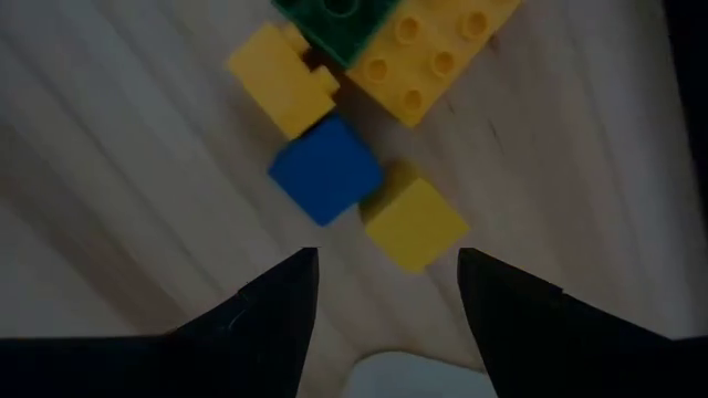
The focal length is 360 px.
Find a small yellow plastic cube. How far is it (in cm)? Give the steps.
Pixel: (414, 226)
Opposite edges: (379, 244), (436, 190)
Apparent size = sqrt((436 - 379)**2 + (244 - 190)**2) = 79 px
Real size ~ 2.9 cm
Depth = focal length * real size / apparent size = 360 * 2.9 / 79 = 13.2 cm
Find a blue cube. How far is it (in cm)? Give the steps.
Pixel: (325, 169)
Opposite edges: (293, 198), (362, 142)
Apparent size = sqrt((362 - 293)**2 + (198 - 142)**2) = 89 px
Real size ~ 3.2 cm
Depth = focal length * real size / apparent size = 360 * 3.2 / 89 = 12.9 cm
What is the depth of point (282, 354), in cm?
7.3
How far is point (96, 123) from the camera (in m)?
0.145
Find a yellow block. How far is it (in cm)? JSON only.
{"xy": [436, 32], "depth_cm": 11.7}
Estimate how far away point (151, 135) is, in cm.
14.8
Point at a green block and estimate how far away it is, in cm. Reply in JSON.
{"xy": [337, 22], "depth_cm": 11.5}
